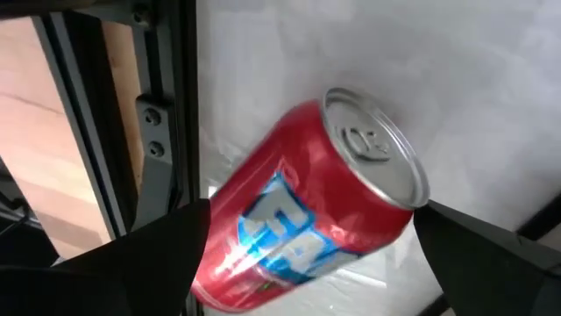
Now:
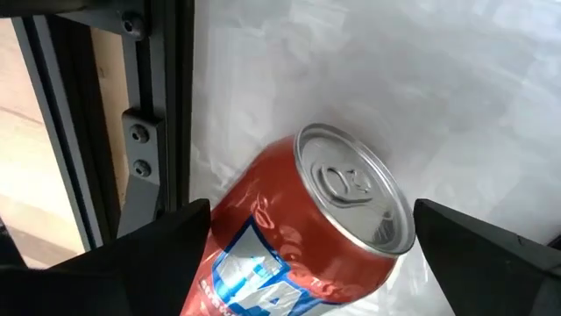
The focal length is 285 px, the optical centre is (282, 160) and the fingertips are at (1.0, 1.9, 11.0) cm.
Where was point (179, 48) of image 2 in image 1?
[184, 37]
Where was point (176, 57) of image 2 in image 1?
[182, 45]
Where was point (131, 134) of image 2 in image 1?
[145, 118]
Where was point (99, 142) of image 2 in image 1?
[114, 127]
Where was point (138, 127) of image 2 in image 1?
[150, 111]
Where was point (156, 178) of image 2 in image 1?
[169, 158]
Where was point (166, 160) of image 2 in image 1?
[177, 141]
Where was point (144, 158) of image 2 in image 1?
[157, 139]
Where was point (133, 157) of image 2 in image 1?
[147, 139]
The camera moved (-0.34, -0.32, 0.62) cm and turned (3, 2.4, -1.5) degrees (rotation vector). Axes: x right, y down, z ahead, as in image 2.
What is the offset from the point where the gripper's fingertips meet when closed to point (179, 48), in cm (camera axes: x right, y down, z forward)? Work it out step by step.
In image 1: (184, 37)
Lens distortion: small
Corrected for the turn = (184, 37) rotated by (-3, -2.4, 1.5) degrees = (176, 50)
Parallax in x = 176 - 179 = -3 px, too small to triangulate
Depth ≈ 11.4 cm
Right of the camera = (x - centre x) × depth / focal length = (179 - 282) × 11.4 / 285 = -4.1 cm
Down from the camera = (y - centre y) × depth / focal length = (48 - 160) × 11.4 / 285 = -4.5 cm
Offset = (right, down, depth) - fingertips = (-4.1, -4.5, 11.4) - (1.0, 1.9, 11.0) = (-5.1, -6.4, 0.4) cm
Between the fingers? no
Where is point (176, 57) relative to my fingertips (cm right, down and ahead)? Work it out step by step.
In image 1: (182, 45)
Lens distortion: small
Corrected for the turn = (182, 45) rotated by (-3, -2.4, 1.5) degrees = (173, 58)
Parallax in x = 173 - 176 = -3 px, too small to triangulate
Depth ≈ 11.5 cm
Right of the camera = (x - centre x) × depth / focal length = (176 - 282) × 11.5 / 285 = -4.3 cm
Down from the camera = (y - centre y) × depth / focal length = (57 - 160) × 11.5 / 285 = -4.2 cm
Offset = (right, down, depth) - fingertips = (-4.3, -4.2, 11.5) - (1.0, 1.9, 11.0) = (-5.3, -6.1, 0.5) cm
Between the fingers? no
